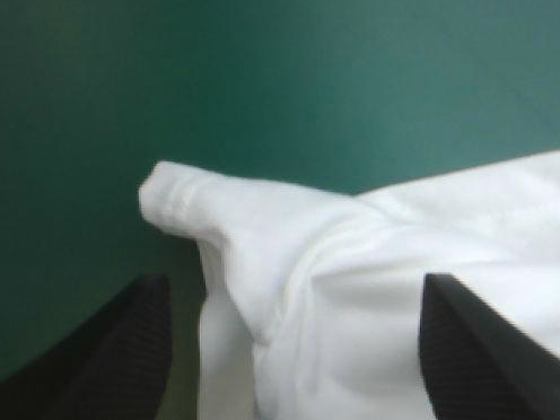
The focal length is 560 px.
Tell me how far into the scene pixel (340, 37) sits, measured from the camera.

17.0 centimeters

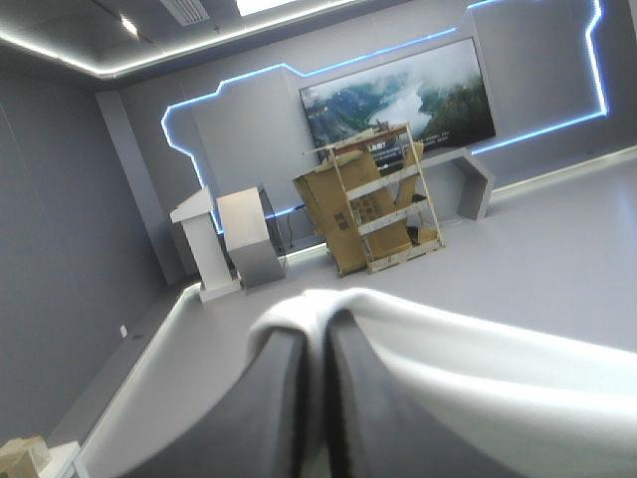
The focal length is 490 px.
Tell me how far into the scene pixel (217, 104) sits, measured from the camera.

596.1 centimeters

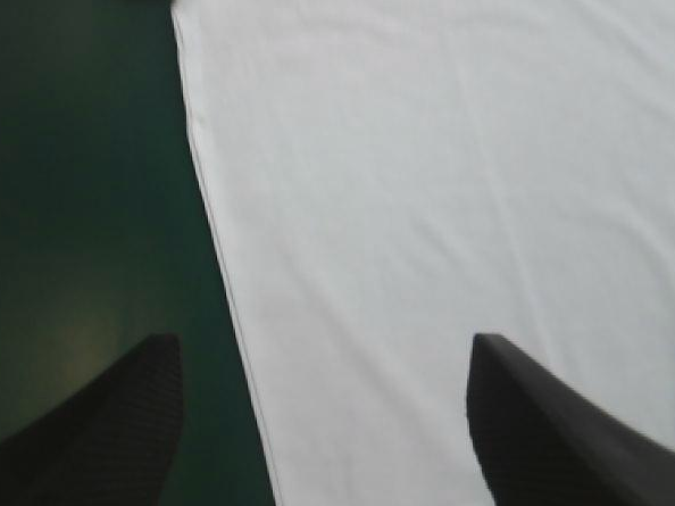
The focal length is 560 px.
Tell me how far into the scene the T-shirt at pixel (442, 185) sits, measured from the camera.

33.4 centimeters

